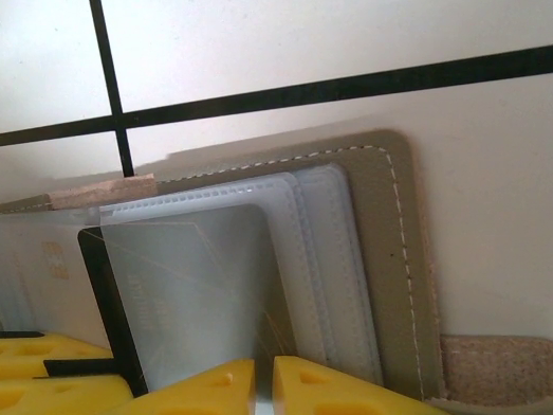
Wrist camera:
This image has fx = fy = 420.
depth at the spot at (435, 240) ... 7.6 centimetres
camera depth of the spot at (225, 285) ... 8.9 centimetres
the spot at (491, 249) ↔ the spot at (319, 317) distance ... 3.3 centimetres
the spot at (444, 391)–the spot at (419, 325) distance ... 1.4 centimetres
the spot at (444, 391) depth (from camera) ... 7.9 centimetres
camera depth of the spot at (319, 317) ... 8.1 centimetres
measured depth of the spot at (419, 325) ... 7.7 centimetres
